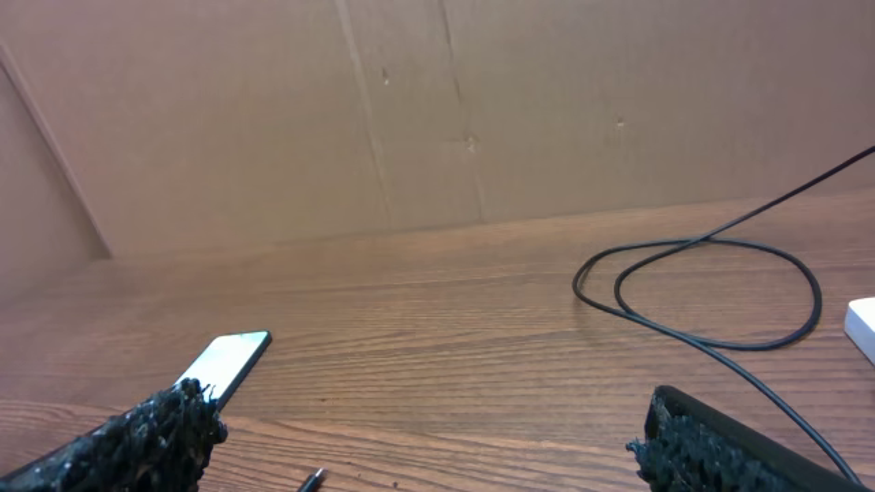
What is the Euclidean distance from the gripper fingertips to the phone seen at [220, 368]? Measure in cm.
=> 43.4
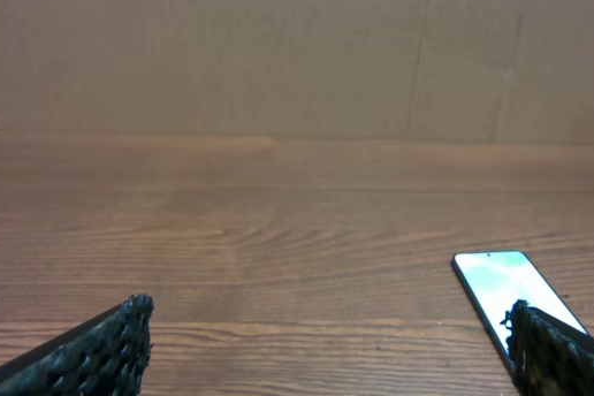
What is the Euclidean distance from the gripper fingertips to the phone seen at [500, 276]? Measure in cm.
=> 29.1
